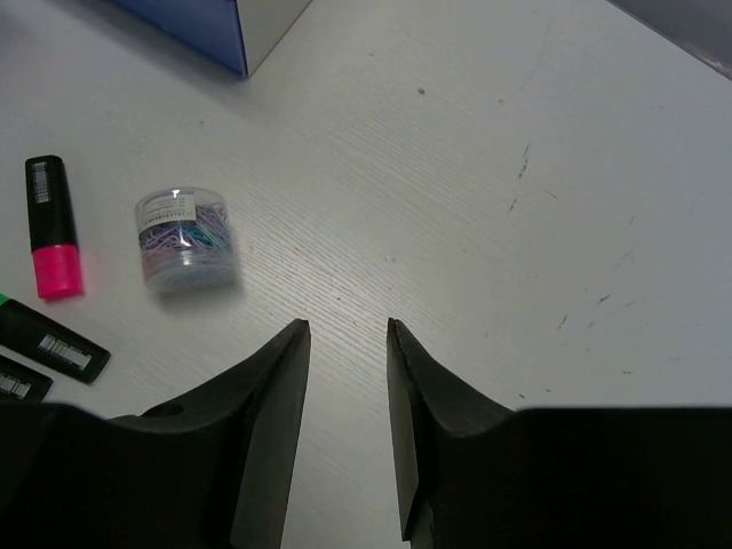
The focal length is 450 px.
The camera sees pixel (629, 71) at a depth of 17.0 inches.
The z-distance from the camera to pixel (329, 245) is 13.6 inches.
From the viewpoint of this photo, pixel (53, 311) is 12.0 inches away.
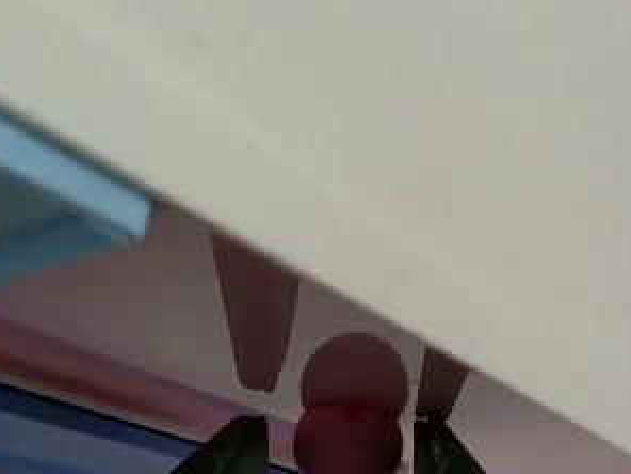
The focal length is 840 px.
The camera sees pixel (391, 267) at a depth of 3.6 inches.
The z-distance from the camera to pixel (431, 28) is 4.3 inches.
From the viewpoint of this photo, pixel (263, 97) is 3.3 inches away.
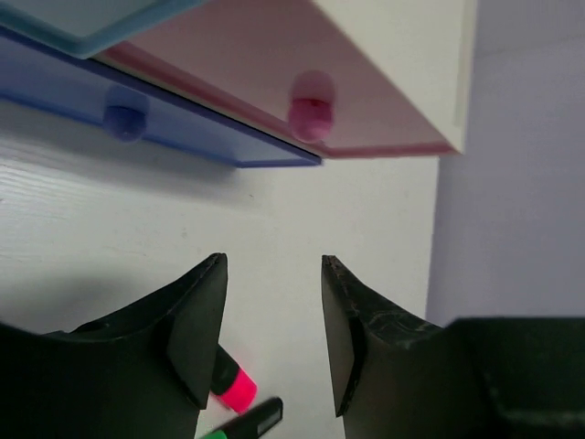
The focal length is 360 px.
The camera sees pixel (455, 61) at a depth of 6.8 inches.
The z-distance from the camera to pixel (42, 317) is 7.1 inches.
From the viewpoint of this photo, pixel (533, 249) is 25.1 inches away.
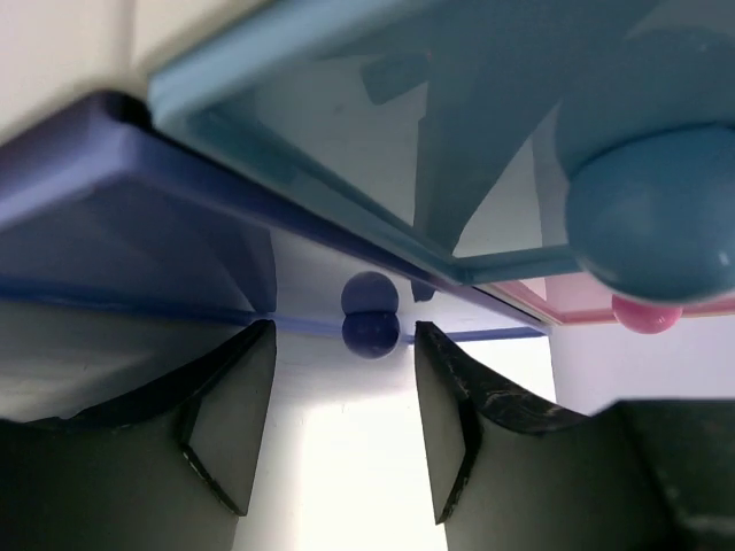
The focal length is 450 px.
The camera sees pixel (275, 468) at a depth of 6.3 inches.
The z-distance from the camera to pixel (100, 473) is 2.1 inches.
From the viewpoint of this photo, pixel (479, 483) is 2.5 inches away.
